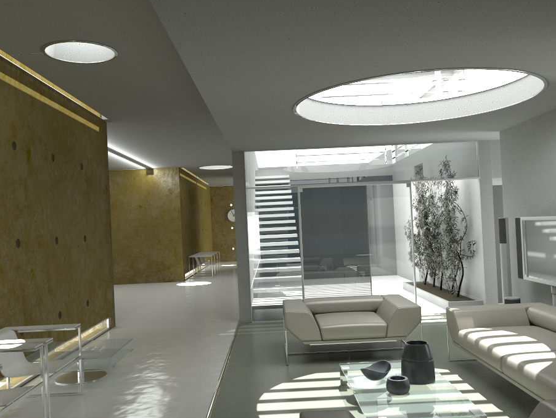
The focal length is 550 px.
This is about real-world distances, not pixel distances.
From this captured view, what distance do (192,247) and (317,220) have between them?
969 centimetres

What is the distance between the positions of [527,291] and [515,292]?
0.38 meters

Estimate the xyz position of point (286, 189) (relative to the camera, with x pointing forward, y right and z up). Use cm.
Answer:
(865, 13, 31)

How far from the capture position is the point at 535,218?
6.44m

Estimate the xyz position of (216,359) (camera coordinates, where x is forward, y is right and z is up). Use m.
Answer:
(6.26, -0.71, -1.73)

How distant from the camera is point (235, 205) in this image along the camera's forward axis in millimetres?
8638

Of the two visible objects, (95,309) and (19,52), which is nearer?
(19,52)

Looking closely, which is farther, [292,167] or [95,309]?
[292,167]

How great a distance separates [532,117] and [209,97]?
13.7ft

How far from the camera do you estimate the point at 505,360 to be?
4261 mm

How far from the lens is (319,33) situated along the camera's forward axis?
136 inches

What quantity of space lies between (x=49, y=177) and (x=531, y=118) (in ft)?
19.5

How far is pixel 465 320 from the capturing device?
543 cm

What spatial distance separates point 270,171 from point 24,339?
4.92 m

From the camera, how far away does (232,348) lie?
6785 mm

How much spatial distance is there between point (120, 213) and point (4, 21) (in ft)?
37.8

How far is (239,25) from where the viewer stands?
3.23 meters

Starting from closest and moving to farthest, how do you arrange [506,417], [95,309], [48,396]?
[506,417] < [48,396] < [95,309]

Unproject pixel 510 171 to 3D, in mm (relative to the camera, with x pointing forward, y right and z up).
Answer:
(7584, 3207, 510)

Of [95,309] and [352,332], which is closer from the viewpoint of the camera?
[352,332]

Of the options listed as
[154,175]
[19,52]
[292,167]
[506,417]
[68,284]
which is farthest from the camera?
[154,175]

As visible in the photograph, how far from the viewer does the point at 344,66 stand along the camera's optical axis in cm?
422

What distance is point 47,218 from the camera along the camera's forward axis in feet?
20.8
